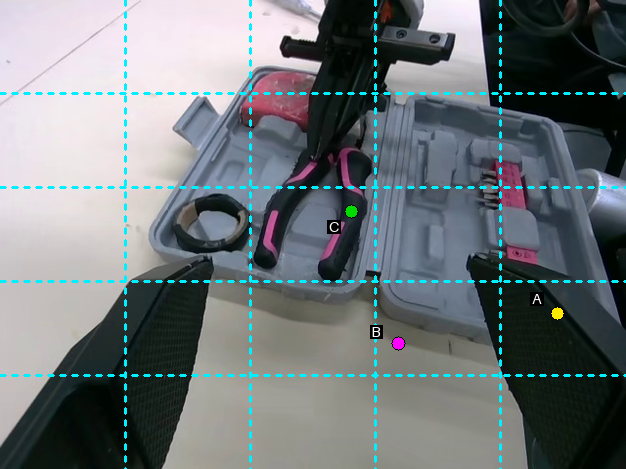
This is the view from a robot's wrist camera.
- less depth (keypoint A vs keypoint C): keypoint A
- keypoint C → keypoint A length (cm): 15.3
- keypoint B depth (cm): 18.9
